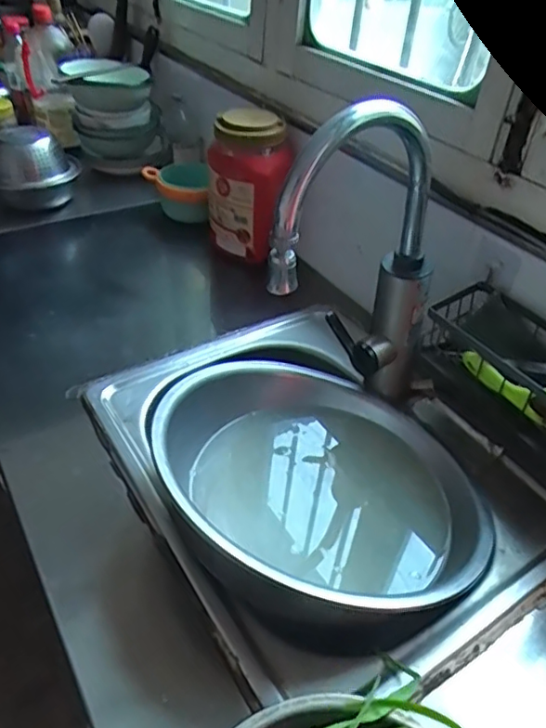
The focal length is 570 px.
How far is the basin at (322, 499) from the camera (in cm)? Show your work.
Edges: (172, 514), (490, 514)
Actual span ~ 32.4 cm
Span in the image = 490 - 172 = 318 px
Depth = focal length * actual span / span in the image = 570 * 32.4 / 318 = 58.1 cm
